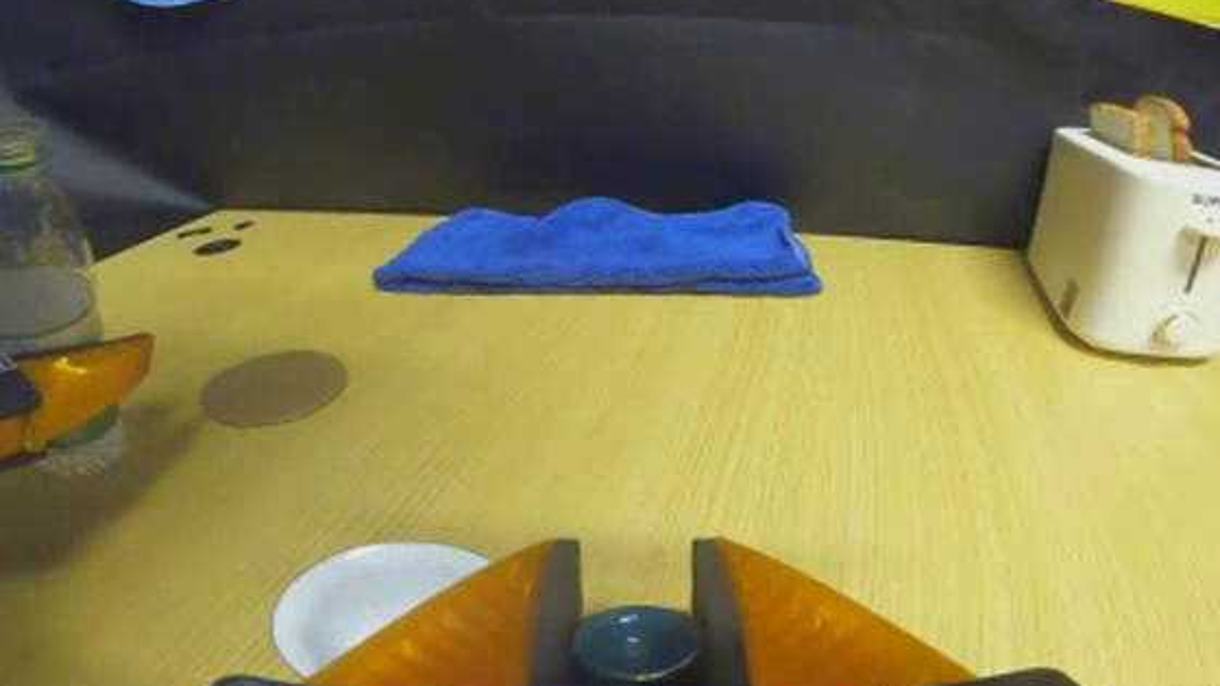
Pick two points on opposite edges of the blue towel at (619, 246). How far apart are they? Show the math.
Actual size ~ 35.1 cm
Opposite edges: (410, 244), (805, 248)
Size in the image = sqrt((805 - 410)**2 + (248 - 244)**2) = 395 px
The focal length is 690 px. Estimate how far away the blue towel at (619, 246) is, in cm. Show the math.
Depth = focal length * actual size / size in the image = 690 * 35.1 / 395 = 61.3 cm
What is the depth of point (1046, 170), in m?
0.550
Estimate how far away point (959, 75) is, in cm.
51.8
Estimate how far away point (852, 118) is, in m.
0.571
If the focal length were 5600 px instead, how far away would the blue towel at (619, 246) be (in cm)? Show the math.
Depth = focal length * actual size / size in the image = 5600 * 35.1 / 395 = 497.6 cm
